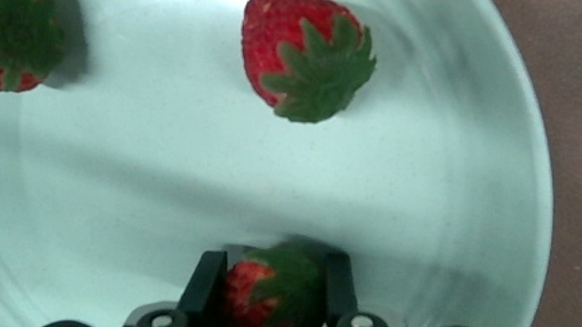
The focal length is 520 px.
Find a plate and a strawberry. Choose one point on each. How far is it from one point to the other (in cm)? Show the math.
Plate: pixel (69, 200), depth ≈ 16.9 cm
Strawberry: pixel (307, 47), depth ≈ 11.5 cm
Gap in the image plane ≈ 8.9 cm
Depth gap = 16.9 − 11.5 = 5.4 cm
Straight-line distance = √(gap in the image plane² + depth gap²) = √(8.9² + 5.4²) = 10.4 cm
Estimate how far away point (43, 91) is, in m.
0.16
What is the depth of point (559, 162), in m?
0.14
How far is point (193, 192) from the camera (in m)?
0.16
